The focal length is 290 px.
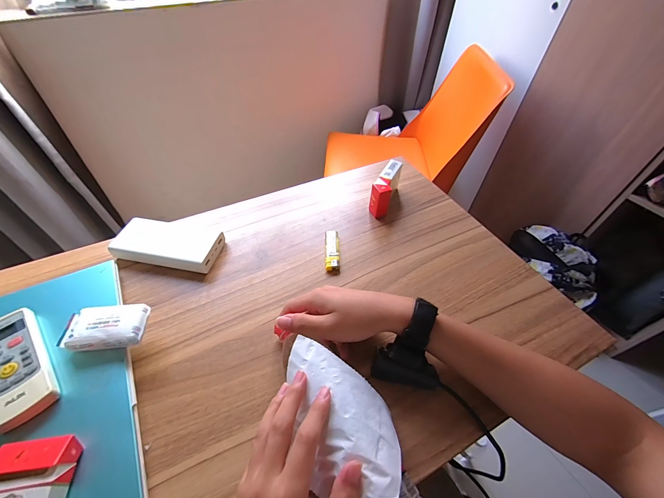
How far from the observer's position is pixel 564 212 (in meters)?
1.093

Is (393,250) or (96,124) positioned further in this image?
(96,124)

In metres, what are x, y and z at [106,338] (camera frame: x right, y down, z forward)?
(-0.251, 0.099, 0.327)

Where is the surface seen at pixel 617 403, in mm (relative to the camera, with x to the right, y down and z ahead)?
(277, 150, 285)

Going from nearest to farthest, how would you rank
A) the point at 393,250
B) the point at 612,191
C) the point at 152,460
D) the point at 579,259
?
the point at 152,460
the point at 393,250
the point at 612,191
the point at 579,259

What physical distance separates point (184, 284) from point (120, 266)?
0.107 meters

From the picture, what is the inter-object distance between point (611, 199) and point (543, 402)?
3.336ft

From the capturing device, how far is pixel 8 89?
29.66 inches

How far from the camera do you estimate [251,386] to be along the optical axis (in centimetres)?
33.9

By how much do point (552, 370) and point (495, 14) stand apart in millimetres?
1285

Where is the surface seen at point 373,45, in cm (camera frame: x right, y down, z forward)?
(19.3, -93.9, 136.5)

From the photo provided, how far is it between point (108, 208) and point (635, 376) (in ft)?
6.821

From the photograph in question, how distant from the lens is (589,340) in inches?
15.07

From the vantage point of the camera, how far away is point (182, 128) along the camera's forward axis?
1.212 m

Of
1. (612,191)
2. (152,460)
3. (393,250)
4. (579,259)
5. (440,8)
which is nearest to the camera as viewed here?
(152,460)

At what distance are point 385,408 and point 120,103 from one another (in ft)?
4.121

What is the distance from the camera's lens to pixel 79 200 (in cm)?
96.9

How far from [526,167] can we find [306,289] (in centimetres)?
115.6

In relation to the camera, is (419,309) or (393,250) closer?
(419,309)

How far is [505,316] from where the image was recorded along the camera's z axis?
1.323 feet

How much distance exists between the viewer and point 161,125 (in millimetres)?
1149

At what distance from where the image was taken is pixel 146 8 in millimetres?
915

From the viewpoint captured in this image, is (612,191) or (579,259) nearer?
(612,191)
